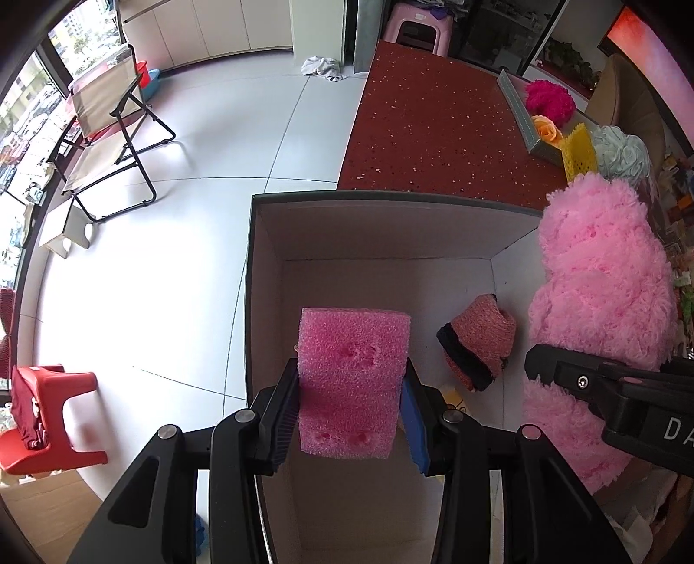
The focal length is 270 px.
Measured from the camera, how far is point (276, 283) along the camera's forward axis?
0.18 meters

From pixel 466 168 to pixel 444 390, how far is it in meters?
0.22

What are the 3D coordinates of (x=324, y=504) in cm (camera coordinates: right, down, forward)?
(-2.0, 16.5, 16.4)

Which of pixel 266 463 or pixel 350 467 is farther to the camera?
pixel 350 467

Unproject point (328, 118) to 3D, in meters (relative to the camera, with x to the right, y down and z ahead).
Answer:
(-0.081, -0.685, 0.865)

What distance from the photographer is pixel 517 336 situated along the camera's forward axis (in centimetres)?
18.0

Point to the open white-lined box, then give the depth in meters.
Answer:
(391, 234), 0.167 meters

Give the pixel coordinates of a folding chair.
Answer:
(108, 130)

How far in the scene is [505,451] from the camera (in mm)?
60

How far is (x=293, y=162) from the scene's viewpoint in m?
0.81

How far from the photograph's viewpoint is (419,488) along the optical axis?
0.17 metres

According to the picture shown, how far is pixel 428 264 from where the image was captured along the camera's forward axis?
212 mm

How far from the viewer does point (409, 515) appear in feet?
0.54

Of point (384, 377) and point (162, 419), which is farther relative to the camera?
point (162, 419)

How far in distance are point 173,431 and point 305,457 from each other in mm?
138

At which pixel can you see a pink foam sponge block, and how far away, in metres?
(354, 373), 0.102 metres

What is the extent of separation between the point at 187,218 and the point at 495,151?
2.846 ft

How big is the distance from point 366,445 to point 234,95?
135.3 centimetres

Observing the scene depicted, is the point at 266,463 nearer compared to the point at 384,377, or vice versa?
the point at 266,463

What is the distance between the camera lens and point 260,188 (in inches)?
30.61
